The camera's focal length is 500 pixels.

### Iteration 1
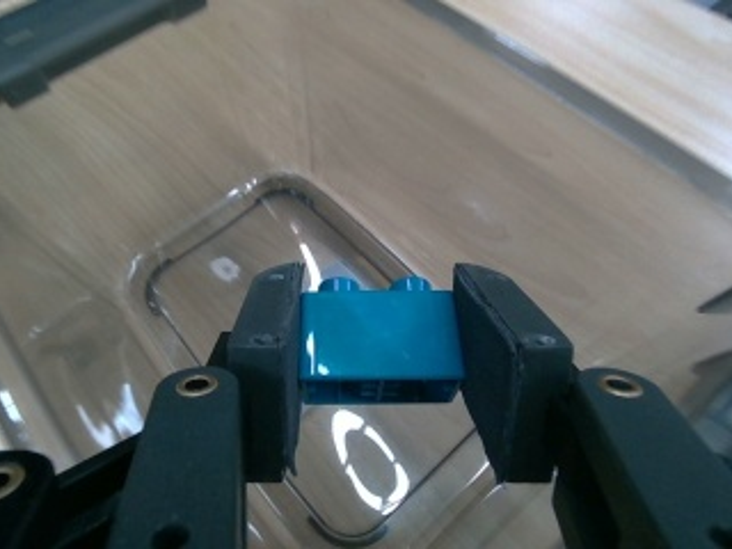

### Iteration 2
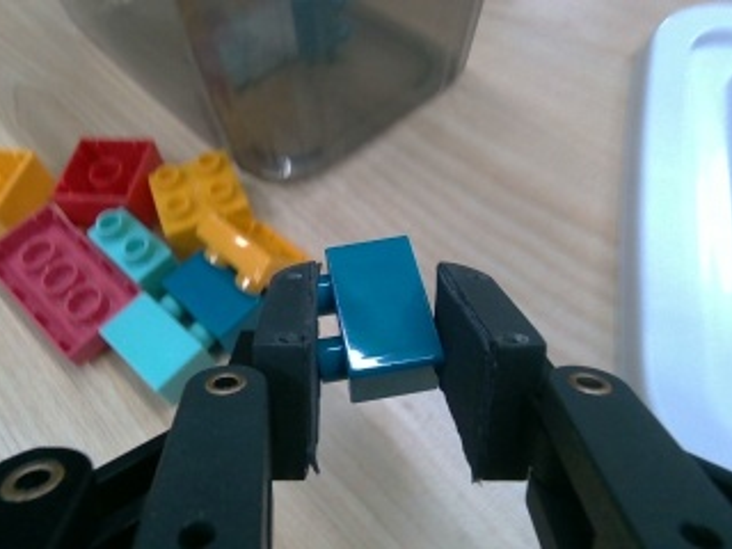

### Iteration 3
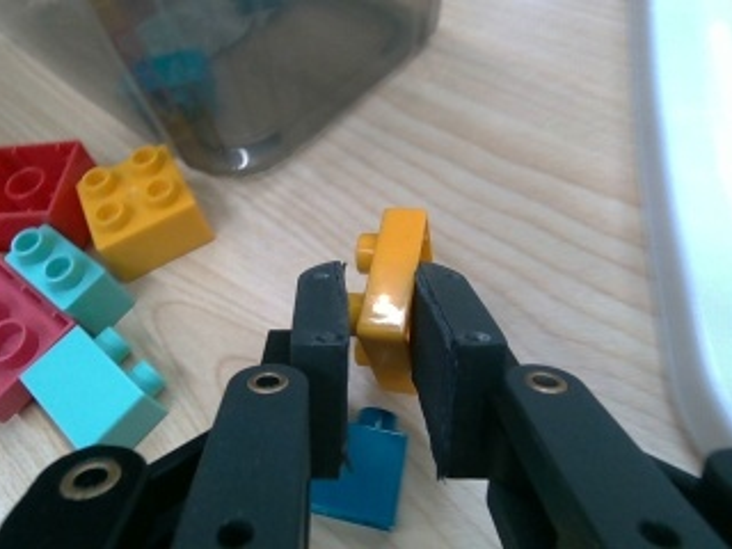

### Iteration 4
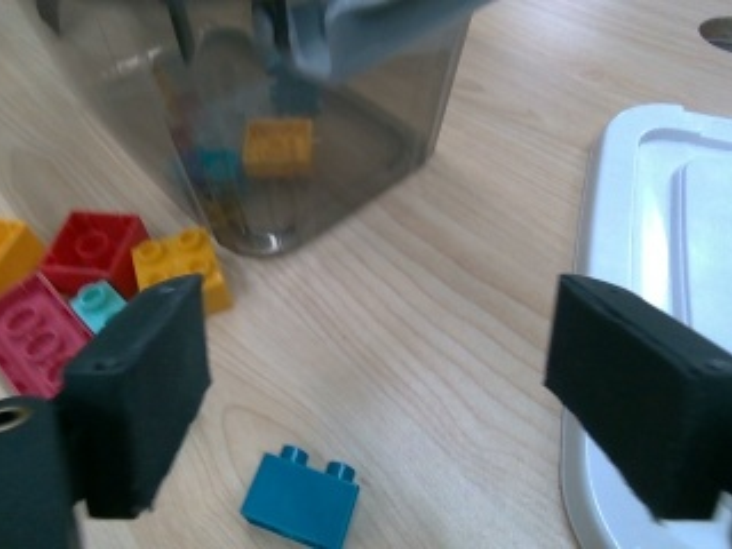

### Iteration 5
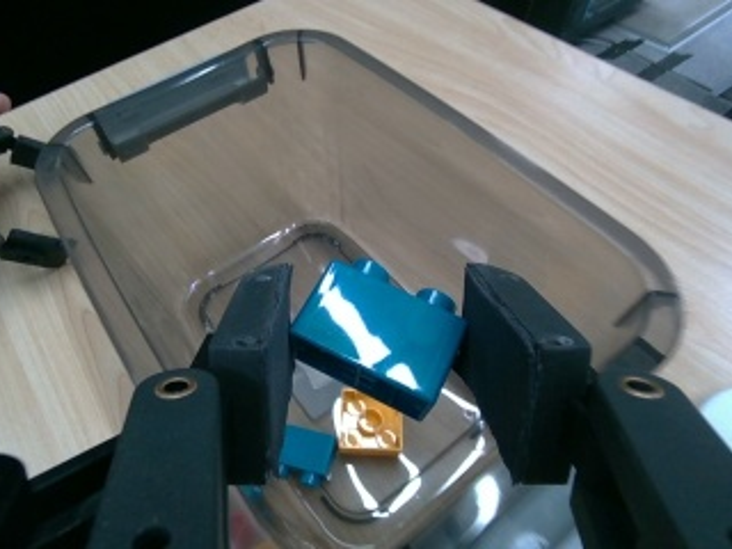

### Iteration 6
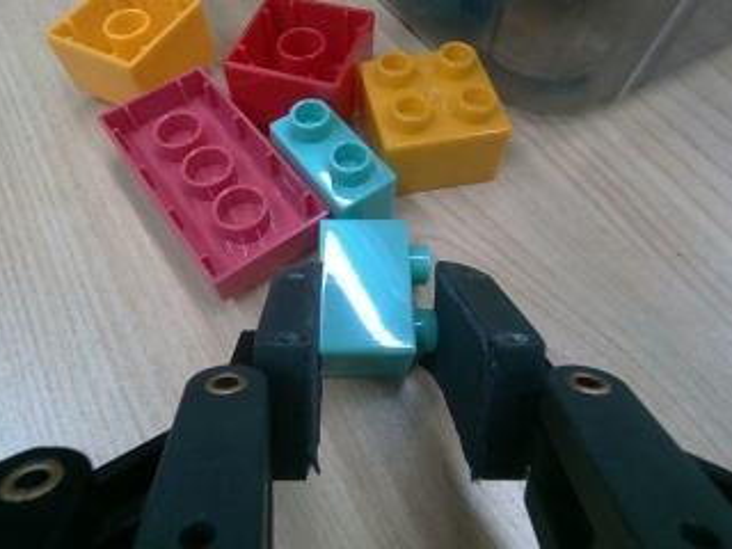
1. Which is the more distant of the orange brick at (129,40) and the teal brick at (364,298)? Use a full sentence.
Between the orange brick at (129,40) and the teal brick at (364,298), the more distant from the lens is the orange brick.
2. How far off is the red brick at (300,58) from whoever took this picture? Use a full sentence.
In camera coordinates, the red brick at (300,58) has a depth of 125 mm.
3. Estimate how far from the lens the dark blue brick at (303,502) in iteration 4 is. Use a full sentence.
In camera coordinates, the dark blue brick at (303,502) in iteration 4 has a depth of 149 mm.
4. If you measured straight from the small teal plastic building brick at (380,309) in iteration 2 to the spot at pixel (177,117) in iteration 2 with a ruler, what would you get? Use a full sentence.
A straight line from the small teal plastic building brick at (380,309) in iteration 2 to the spot at pixel (177,117) in iteration 2 would be 170 mm long.
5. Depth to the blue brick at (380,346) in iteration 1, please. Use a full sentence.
The distance from the camera to the blue brick at (380,346) in iteration 1 is 98 mm.
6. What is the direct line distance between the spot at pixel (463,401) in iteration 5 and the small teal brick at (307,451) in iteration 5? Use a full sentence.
The 3D distance between the spot at pixel (463,401) in iteration 5 and the small teal brick at (307,451) in iteration 5 comes to 90 mm.
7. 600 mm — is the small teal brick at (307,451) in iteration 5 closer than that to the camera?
Yes
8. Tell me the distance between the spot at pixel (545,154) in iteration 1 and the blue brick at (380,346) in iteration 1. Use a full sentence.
The spot at pixel (545,154) in iteration 1 and the blue brick at (380,346) in iteration 1 are 241 mm apart.
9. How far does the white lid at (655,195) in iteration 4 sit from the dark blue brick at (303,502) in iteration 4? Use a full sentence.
The direct distance between the dark blue brick at (303,502) in iteration 4 and the white lid at (655,195) in iteration 4 works out to 204 mm.
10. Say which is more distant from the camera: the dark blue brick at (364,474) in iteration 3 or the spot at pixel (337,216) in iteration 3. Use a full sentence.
For the dark blue brick at (364,474) in iteration 3 versus the spot at pixel (337,216) in iteration 3, the deeper object is the spot at pixel (337,216) in iteration 3.
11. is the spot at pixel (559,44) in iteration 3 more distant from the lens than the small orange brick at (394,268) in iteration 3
Yes
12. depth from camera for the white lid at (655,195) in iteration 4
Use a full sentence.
The white lid at (655,195) in iteration 4 appears at a camera distance of 236 mm.
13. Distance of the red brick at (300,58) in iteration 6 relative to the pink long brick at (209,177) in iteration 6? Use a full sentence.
The segment joining the pink long brick at (209,177) in iteration 6 and the red brick at (300,58) in iteration 6 has a length of 38 mm.
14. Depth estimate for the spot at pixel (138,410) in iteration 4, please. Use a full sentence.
The picture puts the spot at pixel (138,410) in iteration 4 at a depth of 65 mm.
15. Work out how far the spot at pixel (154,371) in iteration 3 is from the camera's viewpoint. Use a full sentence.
The spot at pixel (154,371) in iteration 3 sits 126 mm from the camera.
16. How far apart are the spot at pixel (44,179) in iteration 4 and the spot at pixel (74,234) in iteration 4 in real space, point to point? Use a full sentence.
The distance from the spot at pixel (44,179) in iteration 4 to the spot at pixel (74,234) in iteration 4 is 74 mm.
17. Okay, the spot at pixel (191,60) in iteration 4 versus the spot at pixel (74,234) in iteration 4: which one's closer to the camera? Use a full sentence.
Of the spot at pixel (74,234) in iteration 4 and the spot at pixel (191,60) in iteration 4, the one nearer the lens is the spot at pixel (191,60) in iteration 4.
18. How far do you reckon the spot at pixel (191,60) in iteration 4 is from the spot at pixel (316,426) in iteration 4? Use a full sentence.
The distance separating the spot at pixel (191,60) in iteration 4 and the spot at pixel (316,426) in iteration 4 is roughly 122 mm.
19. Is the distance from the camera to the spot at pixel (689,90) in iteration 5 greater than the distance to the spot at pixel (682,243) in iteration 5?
Yes
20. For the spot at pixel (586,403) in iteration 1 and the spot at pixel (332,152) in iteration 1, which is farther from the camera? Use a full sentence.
For the spot at pixel (586,403) in iteration 1 versus the spot at pixel (332,152) in iteration 1, the deeper object is the spot at pixel (332,152) in iteration 1.
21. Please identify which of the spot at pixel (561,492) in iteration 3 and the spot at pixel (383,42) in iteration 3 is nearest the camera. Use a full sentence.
Comparing how far the spot at pixel (561,492) in iteration 3 and the spot at pixel (383,42) in iteration 3 are from the camera, the nearer is the spot at pixel (561,492) in iteration 3.
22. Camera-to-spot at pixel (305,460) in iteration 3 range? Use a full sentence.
The estimated depth of the spot at pixel (305,460) in iteration 3 from the camera is 56 mm.
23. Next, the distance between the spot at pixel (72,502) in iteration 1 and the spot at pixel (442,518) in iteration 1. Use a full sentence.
The estimated distance from the spot at pixel (442,518) in iteration 1 to the spot at pixel (72,502) in iteration 1 is 177 mm.
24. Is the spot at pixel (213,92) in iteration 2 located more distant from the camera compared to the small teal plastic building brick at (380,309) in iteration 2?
Yes
